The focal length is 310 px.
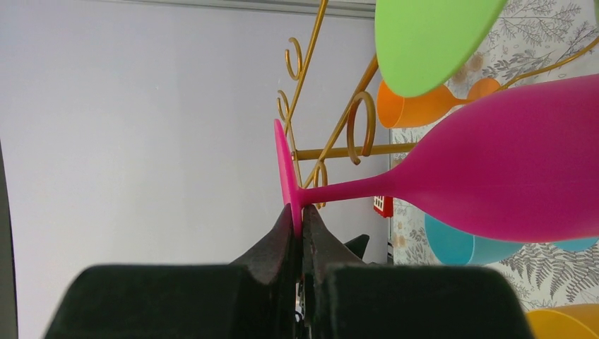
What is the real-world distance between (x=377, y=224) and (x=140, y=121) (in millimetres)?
691

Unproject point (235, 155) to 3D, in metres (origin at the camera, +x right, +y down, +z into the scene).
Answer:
(-0.175, -0.045, 0.799)

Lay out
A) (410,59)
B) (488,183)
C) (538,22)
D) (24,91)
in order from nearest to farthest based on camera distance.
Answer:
(410,59) < (488,183) < (538,22) < (24,91)

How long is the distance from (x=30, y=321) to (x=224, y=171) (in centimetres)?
57.9

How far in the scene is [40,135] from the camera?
705 mm

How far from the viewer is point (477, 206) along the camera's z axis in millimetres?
125

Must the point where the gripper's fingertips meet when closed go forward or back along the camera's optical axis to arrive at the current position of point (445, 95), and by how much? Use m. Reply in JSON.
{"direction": "forward", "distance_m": 0.292}

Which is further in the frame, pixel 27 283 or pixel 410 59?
pixel 27 283

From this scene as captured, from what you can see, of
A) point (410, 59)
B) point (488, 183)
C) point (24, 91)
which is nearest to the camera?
point (410, 59)

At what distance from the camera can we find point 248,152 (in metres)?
0.806

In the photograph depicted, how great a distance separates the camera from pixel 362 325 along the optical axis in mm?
30

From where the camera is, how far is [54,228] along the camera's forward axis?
2.372 ft

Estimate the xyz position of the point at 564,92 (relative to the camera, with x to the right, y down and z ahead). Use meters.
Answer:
(0.106, -0.033, 0.122)

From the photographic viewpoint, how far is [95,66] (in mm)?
719

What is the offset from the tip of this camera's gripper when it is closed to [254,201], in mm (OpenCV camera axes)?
(-127, 58, 668)

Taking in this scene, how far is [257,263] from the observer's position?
0.078m

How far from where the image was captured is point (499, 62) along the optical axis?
1.490 feet

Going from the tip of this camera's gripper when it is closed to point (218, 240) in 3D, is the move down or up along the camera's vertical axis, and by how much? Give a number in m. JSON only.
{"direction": "down", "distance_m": 0.160}

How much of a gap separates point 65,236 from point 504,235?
0.899 meters

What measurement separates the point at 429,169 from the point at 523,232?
1.84 inches

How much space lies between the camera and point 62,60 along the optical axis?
2.310 feet

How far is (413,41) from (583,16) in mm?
414

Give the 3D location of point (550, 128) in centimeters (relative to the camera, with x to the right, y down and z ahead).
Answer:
(9.5, -1.7, 11.5)

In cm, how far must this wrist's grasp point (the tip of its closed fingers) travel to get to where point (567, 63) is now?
40.8

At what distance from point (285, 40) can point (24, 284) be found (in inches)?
34.53

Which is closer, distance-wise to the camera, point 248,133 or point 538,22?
point 538,22

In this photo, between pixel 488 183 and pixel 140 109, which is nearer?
pixel 488 183
